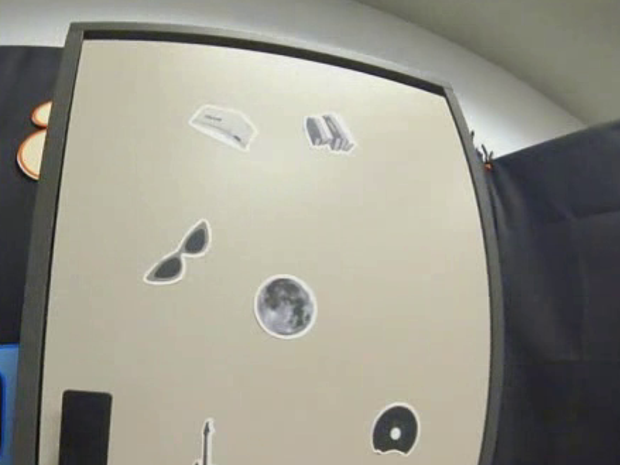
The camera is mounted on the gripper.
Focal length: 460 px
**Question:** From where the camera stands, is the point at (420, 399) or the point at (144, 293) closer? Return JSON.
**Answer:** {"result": "point at (144, 293)"}

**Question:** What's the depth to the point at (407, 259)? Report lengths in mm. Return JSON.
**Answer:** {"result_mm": 359}

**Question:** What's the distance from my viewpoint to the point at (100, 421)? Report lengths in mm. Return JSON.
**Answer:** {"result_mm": 235}

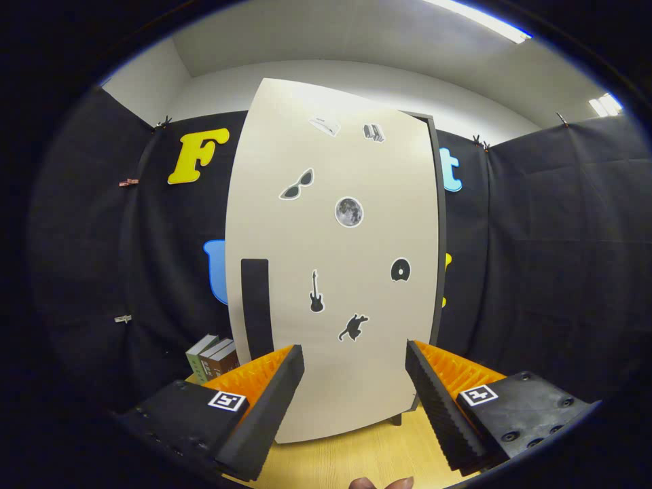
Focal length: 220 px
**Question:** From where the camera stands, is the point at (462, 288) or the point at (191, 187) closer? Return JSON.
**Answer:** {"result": "point at (191, 187)"}

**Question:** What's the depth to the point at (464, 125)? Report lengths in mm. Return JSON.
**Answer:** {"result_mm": 916}

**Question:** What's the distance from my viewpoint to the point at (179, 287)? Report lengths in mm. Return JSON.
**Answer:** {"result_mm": 678}

